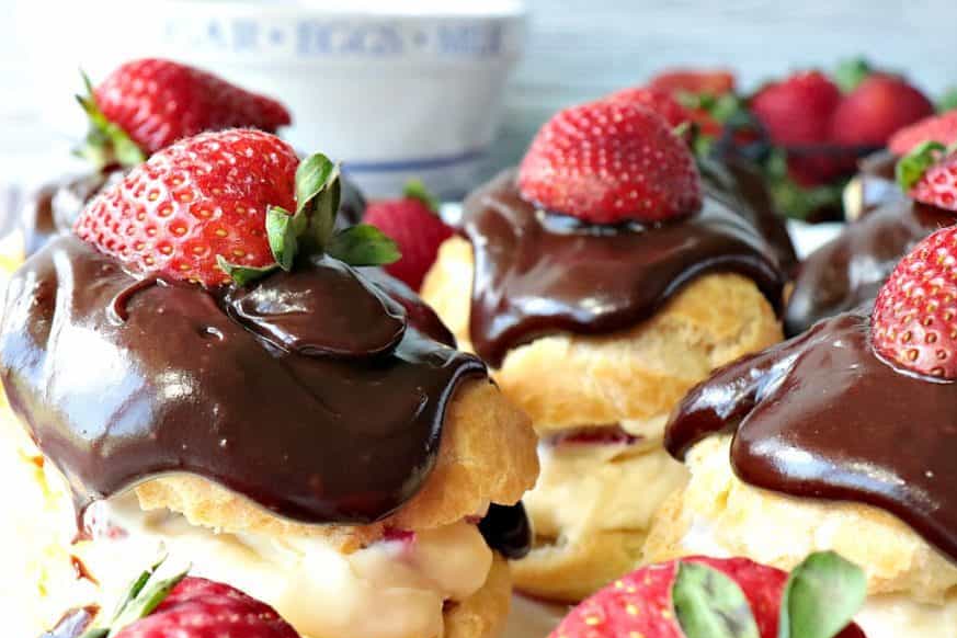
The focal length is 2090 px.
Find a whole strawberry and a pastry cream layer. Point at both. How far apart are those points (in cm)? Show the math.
Whole strawberry: pixel (228, 212), depth ≈ 27.1 cm
Pastry cream layer: pixel (232, 559), depth ≈ 27.2 cm
Difference across the image ≈ 4.5 cm
Depth difference = 27.2 - 27.1 = 0.1 cm
Distance = sqrt(difference across the image^2 + depth difference^2) = sqrt(4.5^2 + 0.1^2) = 4.5 cm
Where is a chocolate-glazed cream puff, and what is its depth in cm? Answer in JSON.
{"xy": [251, 458], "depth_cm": 25.9}
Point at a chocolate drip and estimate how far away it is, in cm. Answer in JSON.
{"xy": [223, 387], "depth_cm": 26.0}
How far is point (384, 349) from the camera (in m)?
0.270
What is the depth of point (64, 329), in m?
0.272
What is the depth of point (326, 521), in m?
0.264
